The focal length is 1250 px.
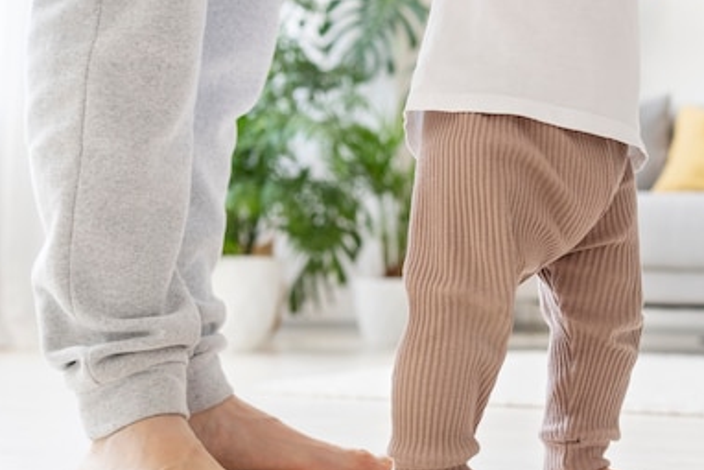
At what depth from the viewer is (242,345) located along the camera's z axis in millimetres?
3617

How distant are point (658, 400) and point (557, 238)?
42.0 inches

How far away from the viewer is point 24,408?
1.98 meters

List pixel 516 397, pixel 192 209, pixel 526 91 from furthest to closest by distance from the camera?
pixel 516 397, pixel 192 209, pixel 526 91

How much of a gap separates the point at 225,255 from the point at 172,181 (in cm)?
263

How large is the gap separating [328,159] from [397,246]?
1.52 ft

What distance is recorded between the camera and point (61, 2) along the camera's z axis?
3.59 feet

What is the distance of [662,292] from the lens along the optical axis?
3.43 metres

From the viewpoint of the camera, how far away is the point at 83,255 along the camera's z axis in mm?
1073

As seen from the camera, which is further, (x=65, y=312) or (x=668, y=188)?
(x=668, y=188)

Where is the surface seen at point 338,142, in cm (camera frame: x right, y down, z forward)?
(-4, -29, 388)

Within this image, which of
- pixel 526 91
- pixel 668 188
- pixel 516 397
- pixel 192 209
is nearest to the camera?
pixel 526 91

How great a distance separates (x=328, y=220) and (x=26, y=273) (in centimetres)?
94

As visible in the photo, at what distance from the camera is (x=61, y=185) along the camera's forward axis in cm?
108

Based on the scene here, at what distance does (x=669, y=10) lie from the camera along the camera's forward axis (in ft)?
15.0

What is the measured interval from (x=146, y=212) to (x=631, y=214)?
0.45 m

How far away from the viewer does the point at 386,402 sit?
2.17 m

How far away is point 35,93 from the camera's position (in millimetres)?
1112

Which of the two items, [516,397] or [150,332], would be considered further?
[516,397]

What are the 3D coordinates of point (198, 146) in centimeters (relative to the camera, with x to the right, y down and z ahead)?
(-16, -9, 127)

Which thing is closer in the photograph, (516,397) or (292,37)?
(516,397)

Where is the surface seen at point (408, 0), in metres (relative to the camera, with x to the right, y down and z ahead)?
(0.20, -0.84, 4.46)

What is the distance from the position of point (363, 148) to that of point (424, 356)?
118 inches
